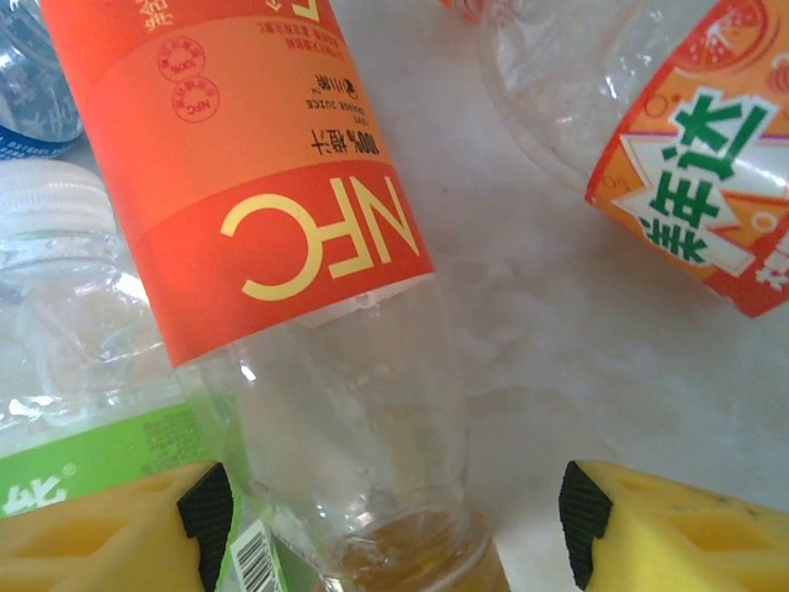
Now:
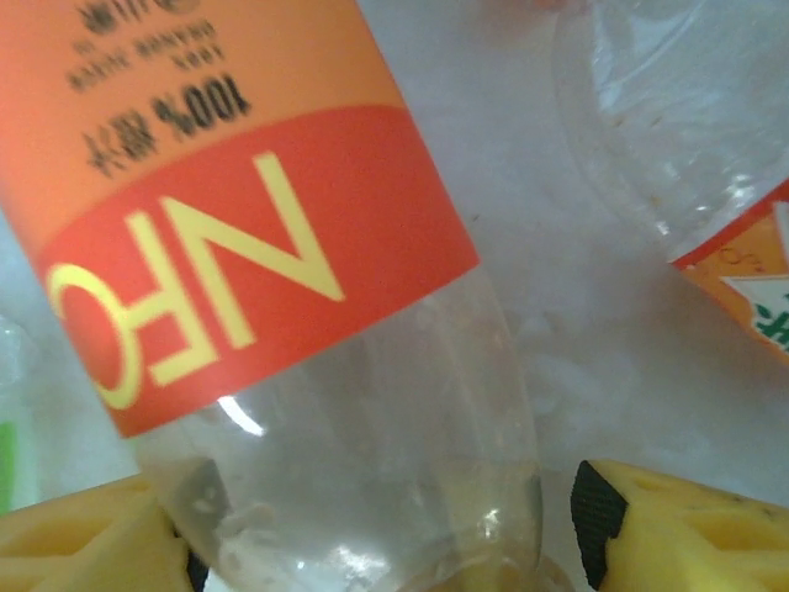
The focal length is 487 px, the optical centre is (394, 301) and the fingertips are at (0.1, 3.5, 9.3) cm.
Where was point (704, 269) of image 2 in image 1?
[601, 198]
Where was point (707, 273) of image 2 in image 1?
[603, 200]
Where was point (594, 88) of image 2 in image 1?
[501, 75]
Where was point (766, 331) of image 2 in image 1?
[654, 239]
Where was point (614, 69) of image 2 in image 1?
[514, 60]
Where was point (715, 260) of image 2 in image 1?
[603, 188]
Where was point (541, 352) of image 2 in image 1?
[506, 290]
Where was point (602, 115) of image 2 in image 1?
[509, 93]
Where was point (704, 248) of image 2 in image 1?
[593, 181]
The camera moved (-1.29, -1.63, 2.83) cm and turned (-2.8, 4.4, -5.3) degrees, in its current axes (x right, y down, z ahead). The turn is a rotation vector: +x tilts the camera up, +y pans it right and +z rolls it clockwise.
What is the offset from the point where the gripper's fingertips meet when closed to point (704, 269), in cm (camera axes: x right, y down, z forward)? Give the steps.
Match in image 1: (601, 198)
Lens distortion: small
With the camera's turn undone = (601, 198) rotated by (2.8, -4.4, 5.3) degrees = (570, 194)
Parallax in x = 570 − 704 = -134 px
Pixels from centre = 570 − 394 = 176 px
Depth = (focal length × move right − pixels from centre × move ahead) ÷ parallax = (487 × (-1.29) − 176 × 2.83) ÷ (-134) = (-628.23 − 498.08) ÷ (-134) = -1126.31 ÷ (-134) = 8.4 cm
Right of the camera = (x − centre x) × depth ÷ focal length = (704 − 394) × 8.4 ÷ 487 = 5.3 cm
Down from the camera = (y − centre y) × depth ÷ focal length = (269 − 301) × 8.4 ÷ 487 = -0.6 cm
From the fingertips = (right, down, depth) − fingertips = (5.3, -0.6, 8.4) − (0.1, 3.5, 9.3) = (5.2, -4.1, -0.9) cm
Between the fingers? no
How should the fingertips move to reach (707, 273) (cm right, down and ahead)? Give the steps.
Match in image 1: (603, 200)
Lens distortion: small
With the camera's turn undone = (603, 200) rotated by (2.8, -4.4, 5.3) degrees = (571, 196)
Parallax in x = 571 − 707 = -136 px
Pixels from centre = 571 − 394 = 177 px
Depth = (focal length × move right − pixels from centre × move ahead) ÷ parallax = (487 × (-1.29) − 177 × 2.83) ÷ (-136) = (-628.23 − 500.91) ÷ (-136) = -1129.14 ÷ (-136) = 8.3 cm
Right of the camera = (x − centre x) × depth ÷ focal length = (707 − 394) × 8.3 ÷ 487 = 5.3 cm
Down from the camera = (y − centre y) × depth ÷ focal length = (273 − 301) × 8.3 ÷ 487 = -0.5 cm
From the fingertips = (right, down, depth) − fingertips = (5.3, -0.5, 8.3) − (0.1, 3.5, 9.3) = (5.2, -4.0, -1.0) cm
Between the fingers? no
